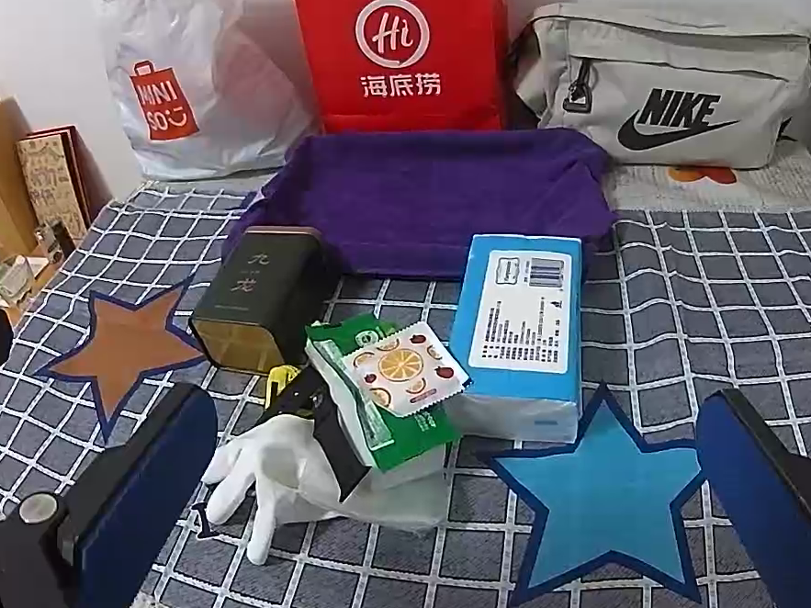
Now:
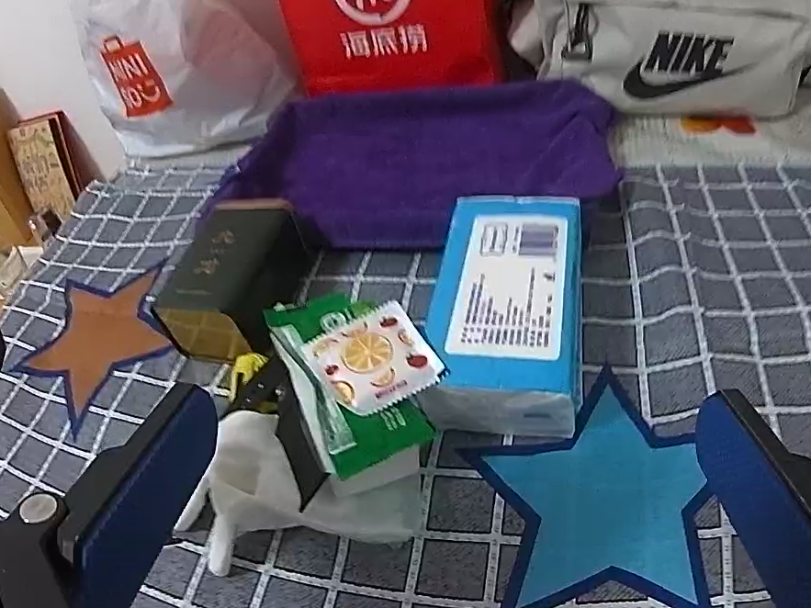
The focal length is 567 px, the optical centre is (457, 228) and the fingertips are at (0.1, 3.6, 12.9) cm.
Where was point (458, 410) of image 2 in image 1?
[477, 418]
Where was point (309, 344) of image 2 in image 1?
[348, 357]
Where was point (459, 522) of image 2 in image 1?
[477, 514]
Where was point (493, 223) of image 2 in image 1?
[506, 257]
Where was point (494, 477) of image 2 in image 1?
[507, 476]
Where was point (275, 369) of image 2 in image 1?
[309, 379]
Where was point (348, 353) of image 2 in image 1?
[384, 364]
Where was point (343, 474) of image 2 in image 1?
[382, 467]
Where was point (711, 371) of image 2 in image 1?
[693, 389]
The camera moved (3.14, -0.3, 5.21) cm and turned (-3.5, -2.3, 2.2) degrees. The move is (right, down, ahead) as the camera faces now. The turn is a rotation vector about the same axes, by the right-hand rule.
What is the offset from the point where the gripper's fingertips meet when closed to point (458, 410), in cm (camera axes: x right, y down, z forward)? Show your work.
In image 1: (477, 418)
Lens distortion: small
Without the rotation = (477, 418) rotated by (3.5, 2.3, -2.2) degrees = (506, 379)
Disparity in x = 506 - 458 = 48 px
Pixels from centre = 506 - 457 = 49 px
Depth = (focal length * move right - pixels from centre * move ahead) / disparity = (567 * 3.14 - 49 * 5.21) / 48 = (1780.38 - 255.29) / 48 = 1525.09 / 48 = 31.8 cm
Right of the camera: about 0.1 cm
Down from the camera: about 10.6 cm
From the fingertips = (right, down, depth) - fingertips = (0.1, 10.6, 31.8) - (0.1, 3.6, 12.9) = (0.0, 7.0, 18.9) cm
Between the fingers? no
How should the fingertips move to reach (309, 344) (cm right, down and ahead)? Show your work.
In image 1: (348, 357)
Lens distortion: small
Without the rotation = (348, 357) rotated by (3.5, 2.3, -2.2) degrees = (377, 324)
Disparity in x = 377 - 309 = 68 px
Pixels from centre = 377 - 457 = -80 px
Depth = (focal length * move right - pixels from centre * move ahead) / disparity = (567 * 3.14 - (-80) * 5.21) / 68 = (1780.38 - (-416.8)) / 68 = 2197.18 / 68 = 32.3 cm
Right of the camera: about -8.8 cm
Down from the camera: about 6.9 cm
From the fingertips = (right, down, depth) - fingertips = (-8.8, 6.9, 32.3) - (0.1, 3.6, 12.9) = (-8.9, 3.3, 19.4) cm
Between the fingers? no
